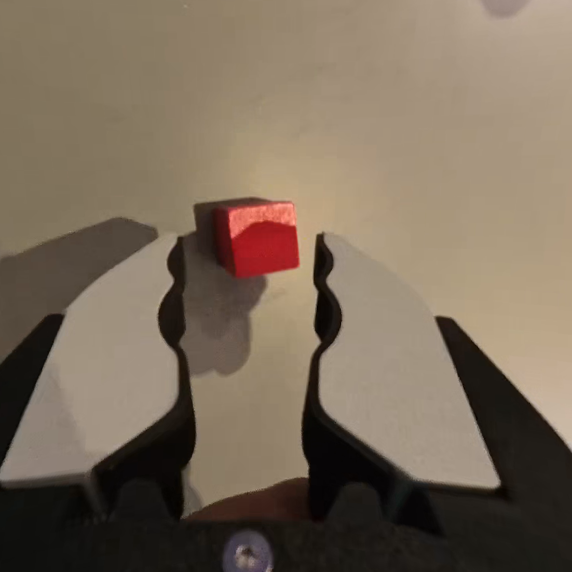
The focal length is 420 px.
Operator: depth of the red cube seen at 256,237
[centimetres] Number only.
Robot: 14.9
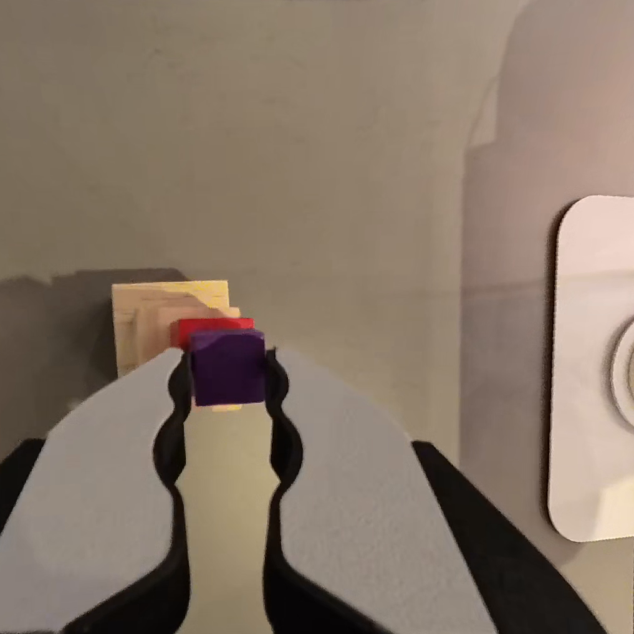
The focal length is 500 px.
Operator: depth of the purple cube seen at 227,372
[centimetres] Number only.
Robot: 14.0
